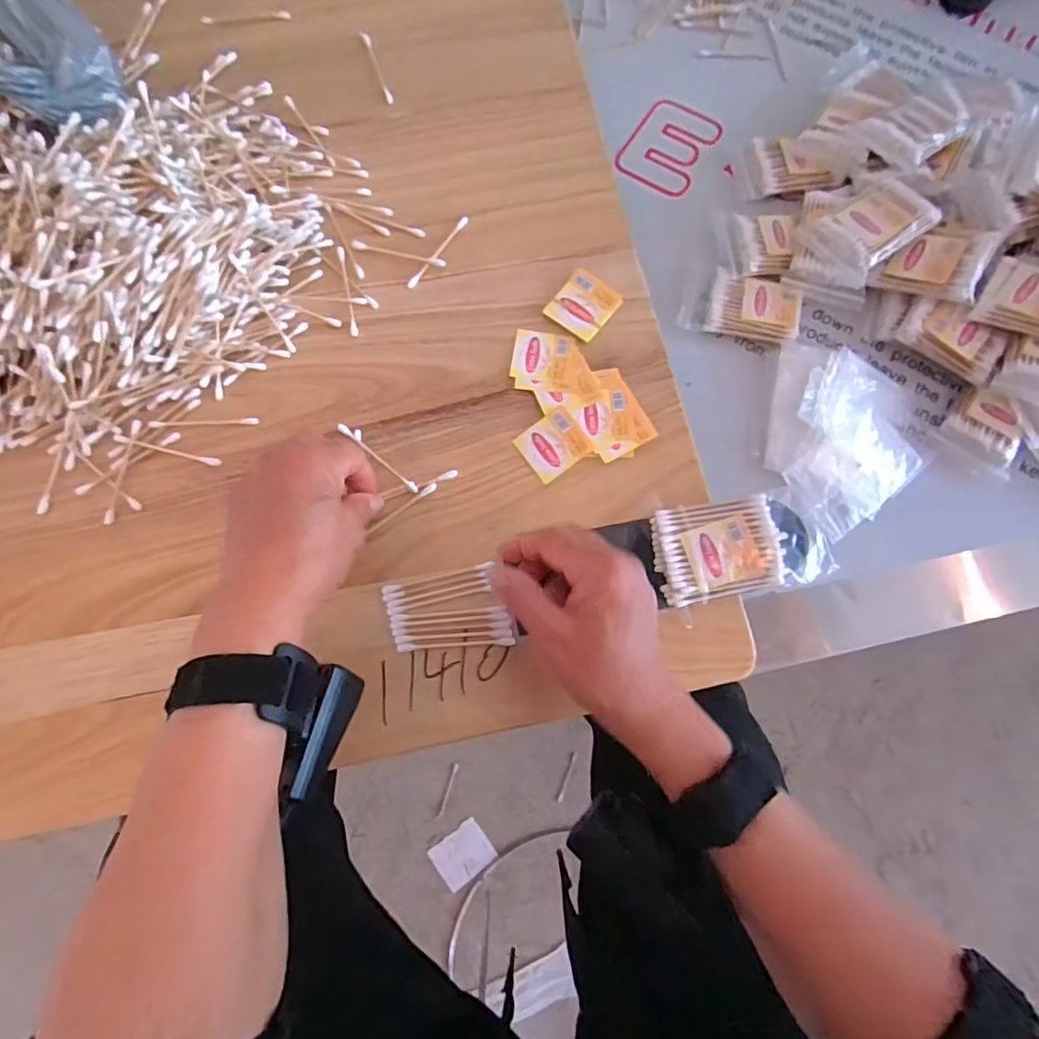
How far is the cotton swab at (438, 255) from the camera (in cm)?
42.1
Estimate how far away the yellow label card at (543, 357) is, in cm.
40.4
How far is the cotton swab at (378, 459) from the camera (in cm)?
37.9
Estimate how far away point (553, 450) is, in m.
0.39
